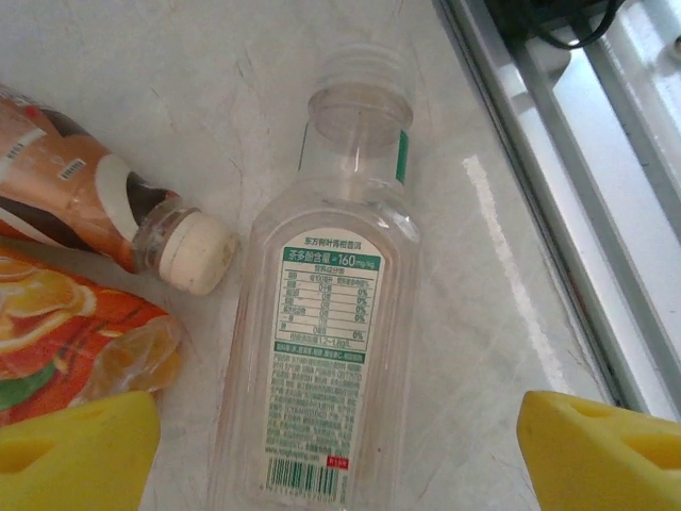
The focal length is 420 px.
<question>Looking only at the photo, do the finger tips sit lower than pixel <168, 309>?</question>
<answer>yes</answer>
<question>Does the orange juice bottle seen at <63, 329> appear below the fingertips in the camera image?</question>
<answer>no</answer>
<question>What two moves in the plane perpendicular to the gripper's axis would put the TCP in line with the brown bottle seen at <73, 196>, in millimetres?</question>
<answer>99 mm left and 24 mm up</answer>
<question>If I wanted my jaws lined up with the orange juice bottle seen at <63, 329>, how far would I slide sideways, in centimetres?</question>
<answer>8.7 cm left</answer>
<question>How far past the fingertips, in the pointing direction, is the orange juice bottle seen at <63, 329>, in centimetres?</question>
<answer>4.1 cm</answer>
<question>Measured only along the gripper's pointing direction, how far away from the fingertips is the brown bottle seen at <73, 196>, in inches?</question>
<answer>3.2 in</answer>
